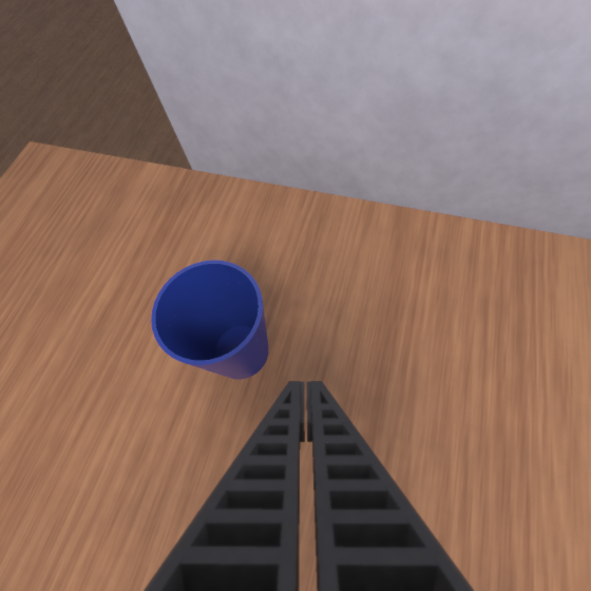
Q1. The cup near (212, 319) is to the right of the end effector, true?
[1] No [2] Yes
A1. [1]

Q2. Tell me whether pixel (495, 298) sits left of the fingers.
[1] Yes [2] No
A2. [2]

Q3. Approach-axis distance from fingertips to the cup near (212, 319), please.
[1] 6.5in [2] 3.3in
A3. [1]

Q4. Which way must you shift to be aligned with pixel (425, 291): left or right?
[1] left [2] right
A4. [2]

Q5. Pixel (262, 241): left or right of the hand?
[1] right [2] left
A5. [2]

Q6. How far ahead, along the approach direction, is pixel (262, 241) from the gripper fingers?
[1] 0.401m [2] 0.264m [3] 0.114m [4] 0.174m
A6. [2]

